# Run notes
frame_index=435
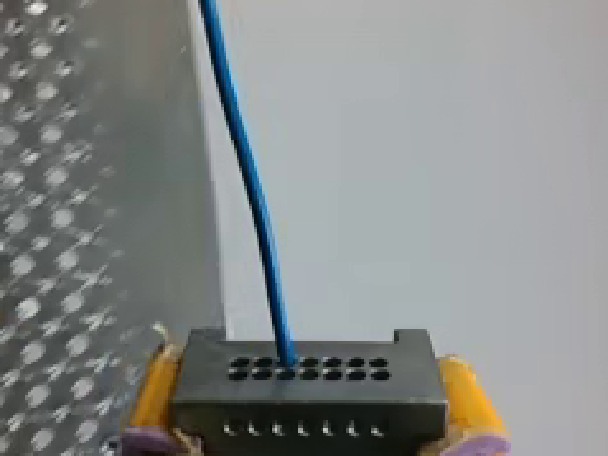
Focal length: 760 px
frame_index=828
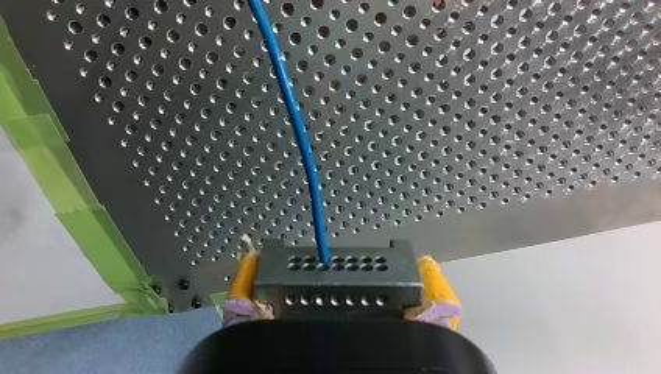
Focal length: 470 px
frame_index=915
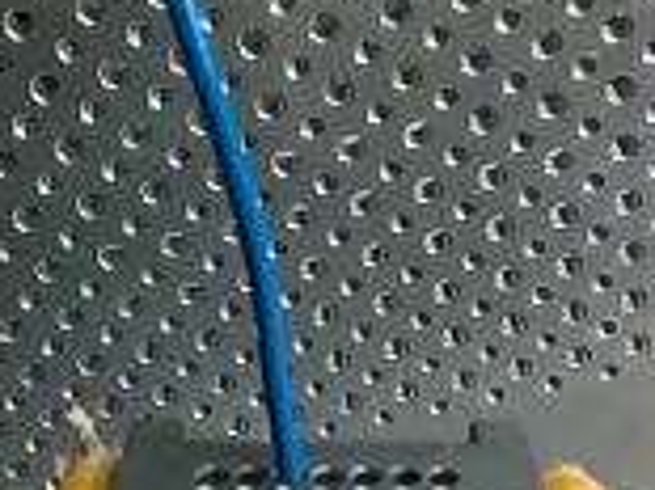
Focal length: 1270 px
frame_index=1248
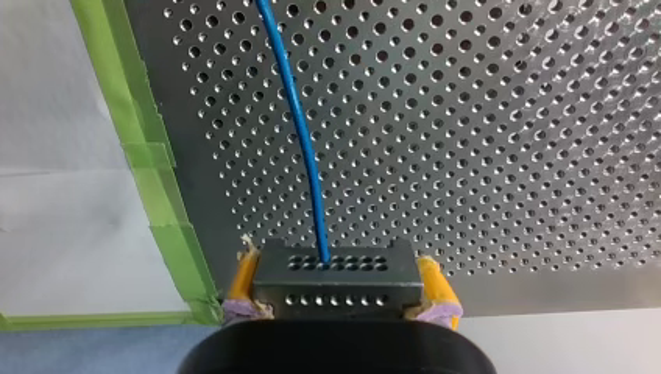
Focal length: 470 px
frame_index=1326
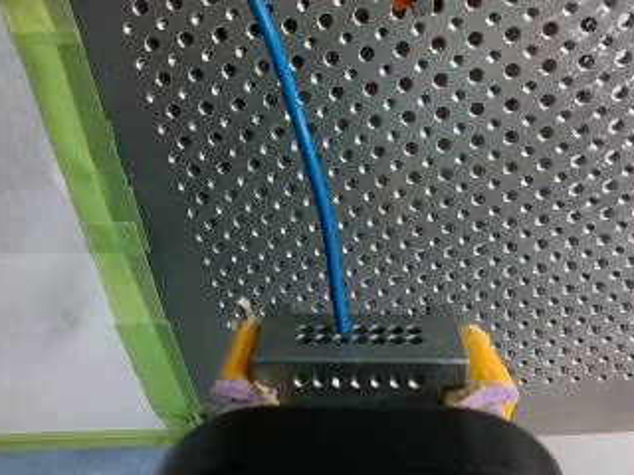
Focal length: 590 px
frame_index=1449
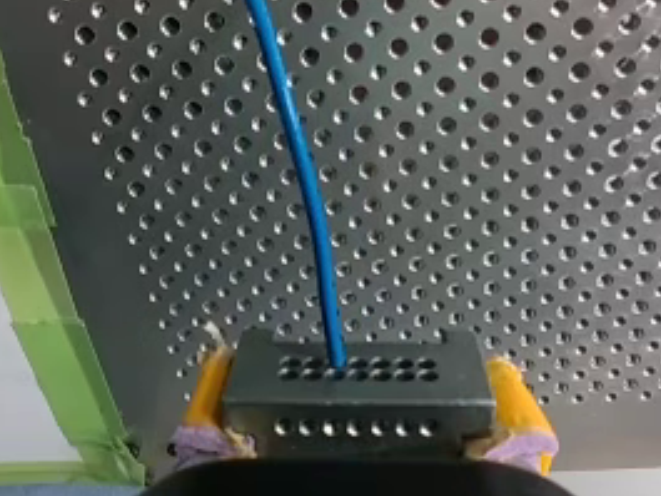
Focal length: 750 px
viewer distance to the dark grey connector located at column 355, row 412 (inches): 5
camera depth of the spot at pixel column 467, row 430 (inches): 5
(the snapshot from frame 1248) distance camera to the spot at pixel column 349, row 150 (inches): 16
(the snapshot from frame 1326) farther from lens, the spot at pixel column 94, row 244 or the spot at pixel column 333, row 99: spot at pixel column 94, row 244
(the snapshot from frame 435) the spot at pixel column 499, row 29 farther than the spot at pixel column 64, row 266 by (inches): 4
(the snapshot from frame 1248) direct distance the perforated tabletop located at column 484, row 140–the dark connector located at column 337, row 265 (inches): 12
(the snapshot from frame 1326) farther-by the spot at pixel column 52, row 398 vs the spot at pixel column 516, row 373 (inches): 3
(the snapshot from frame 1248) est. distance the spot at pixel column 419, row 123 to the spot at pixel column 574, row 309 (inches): 11
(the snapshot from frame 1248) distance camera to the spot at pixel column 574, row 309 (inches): 19
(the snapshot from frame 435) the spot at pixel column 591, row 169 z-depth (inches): 18
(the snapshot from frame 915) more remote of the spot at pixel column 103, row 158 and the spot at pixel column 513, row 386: spot at pixel column 513, row 386
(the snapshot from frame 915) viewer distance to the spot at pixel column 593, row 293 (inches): 16
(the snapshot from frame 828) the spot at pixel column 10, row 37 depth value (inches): 12
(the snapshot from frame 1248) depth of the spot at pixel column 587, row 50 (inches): 13
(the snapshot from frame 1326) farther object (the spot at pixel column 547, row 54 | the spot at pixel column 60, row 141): spot at pixel column 60, row 141
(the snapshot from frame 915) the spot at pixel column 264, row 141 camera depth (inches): 15
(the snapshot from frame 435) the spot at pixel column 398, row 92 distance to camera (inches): 17
